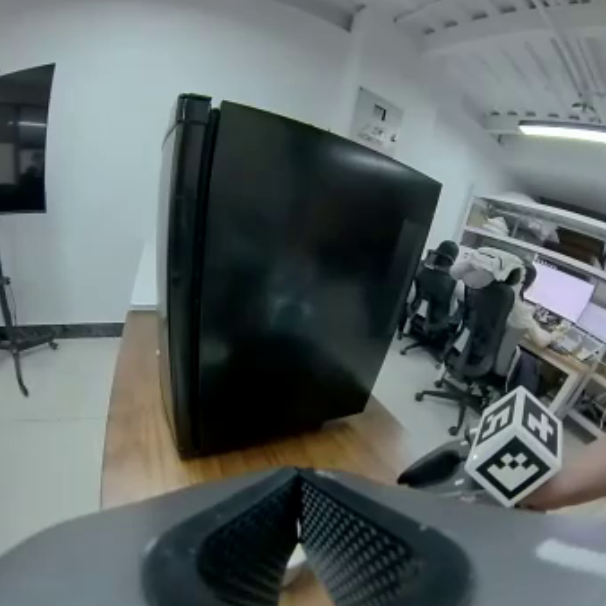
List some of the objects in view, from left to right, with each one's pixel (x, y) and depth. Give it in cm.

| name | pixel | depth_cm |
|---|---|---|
| black mini fridge | [289, 250] | 31.0 |
| black office chair | [429, 321] | 240.4 |
| black office chair | [468, 372] | 156.1 |
| black and white marker cube | [517, 449] | 18.1 |

